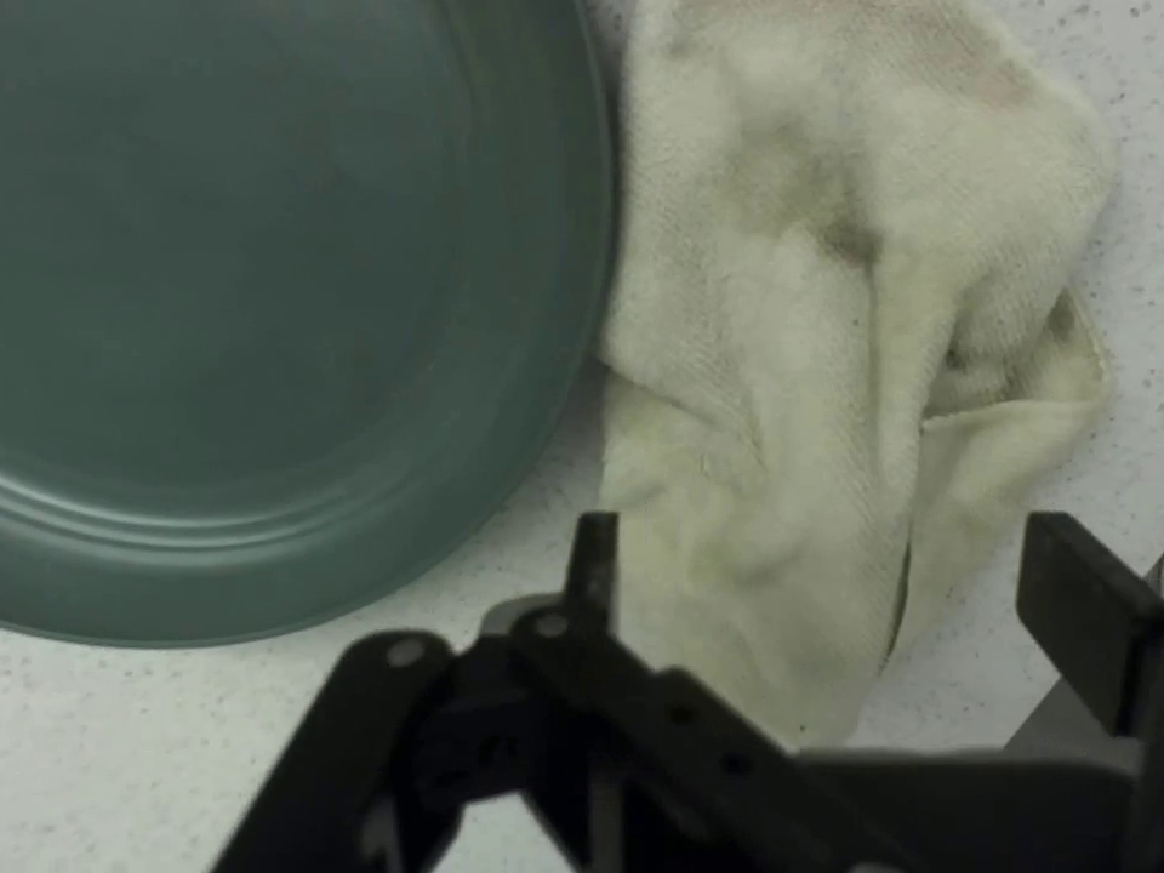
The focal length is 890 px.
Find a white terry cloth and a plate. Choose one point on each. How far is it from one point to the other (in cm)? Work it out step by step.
White terry cloth: pixel (852, 353), depth ~ 21.4 cm
Plate: pixel (243, 210), depth ~ 22.9 cm
Offset across the image ~ 15.8 cm
Depth offset = 22.9 - 21.4 = 1.5 cm
Total distance = sqrt(offset across the image**2 + depth offset**2) = sqrt(15.8**2 + 1.5**2) = 15.9 cm
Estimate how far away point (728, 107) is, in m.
0.212
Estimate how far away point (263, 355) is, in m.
0.245
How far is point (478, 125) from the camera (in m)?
0.221
